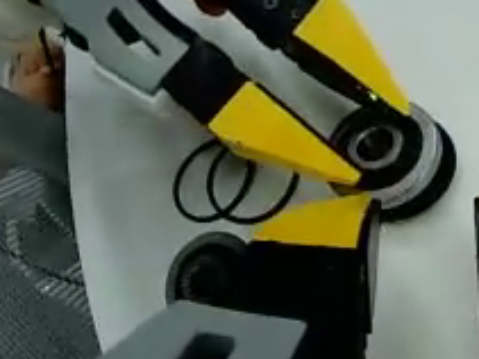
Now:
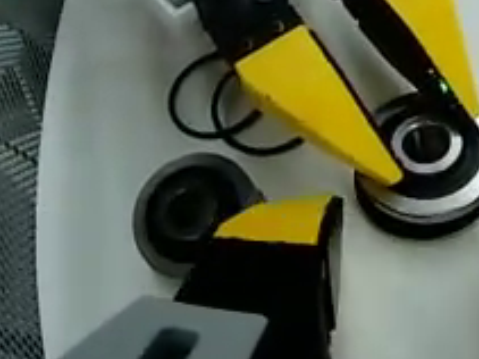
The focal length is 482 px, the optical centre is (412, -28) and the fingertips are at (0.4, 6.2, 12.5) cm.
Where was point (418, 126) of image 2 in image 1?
[367, 133]
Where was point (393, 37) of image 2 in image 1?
[325, 70]
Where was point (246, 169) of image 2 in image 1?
[245, 238]
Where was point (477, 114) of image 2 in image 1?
[407, 110]
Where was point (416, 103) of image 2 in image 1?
[362, 116]
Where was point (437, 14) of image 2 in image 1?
[352, 42]
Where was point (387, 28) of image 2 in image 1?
[318, 64]
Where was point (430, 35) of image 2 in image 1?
[350, 60]
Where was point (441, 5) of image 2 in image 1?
[354, 34]
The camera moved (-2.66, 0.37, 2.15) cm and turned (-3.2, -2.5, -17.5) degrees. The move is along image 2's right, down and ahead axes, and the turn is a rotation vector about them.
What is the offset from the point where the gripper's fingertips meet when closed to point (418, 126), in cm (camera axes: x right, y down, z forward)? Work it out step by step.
Match in image 1: (367, 133)
Lens distortion: too large to triangulate
Depth by eye ≈ 13.1 cm
Right of the camera = (x − centre x) × depth ÷ focal length = (418 − 412) × 13.1 ÷ 482 = 0.2 cm
Down from the camera = (y − centre y) × depth ÷ focal length = (126 − (-28)) × 13.1 ÷ 482 = 4.2 cm
From the fingertips = (right, down, depth) − fingertips = (0.2, 4.2, 13.1) − (0.4, 6.2, 12.5) = (-0.2, -2.0, 0.6) cm
Between the fingers? no
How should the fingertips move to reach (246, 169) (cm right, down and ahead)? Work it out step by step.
Match in image 1: (245, 238)
Lens distortion: too large to triangulate
Depth by eye ≈ 14.5 cm
Right of the camera ≈ -5.6 cm
Down from the camera ≈ 6.6 cm
From the fingertips = (right, down, depth) − fingertips = (-5.6, 6.6, 14.5) − (0.4, 6.2, 12.5) = (-6.0, 0.4, 2.0) cm
Between the fingers? no
